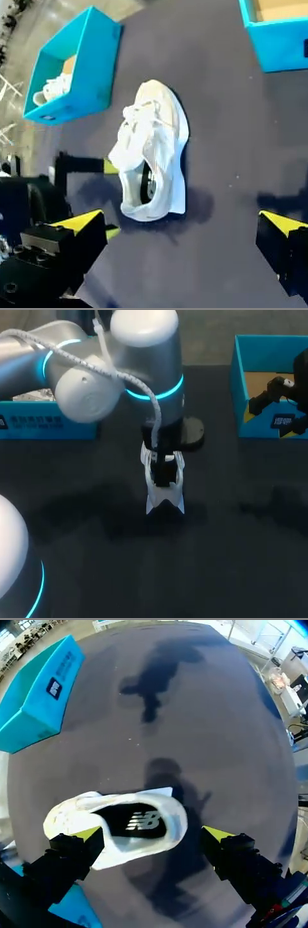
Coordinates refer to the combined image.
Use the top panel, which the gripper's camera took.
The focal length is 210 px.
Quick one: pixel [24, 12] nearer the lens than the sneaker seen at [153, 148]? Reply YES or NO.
NO.
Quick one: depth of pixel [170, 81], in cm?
Around 46.4cm.
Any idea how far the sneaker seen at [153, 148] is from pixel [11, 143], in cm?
About 440.9cm.
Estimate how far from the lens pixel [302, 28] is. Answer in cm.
It's 19.4cm away.
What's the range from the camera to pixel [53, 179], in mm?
Around 230mm.
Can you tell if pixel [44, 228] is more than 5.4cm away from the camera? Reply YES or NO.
YES.
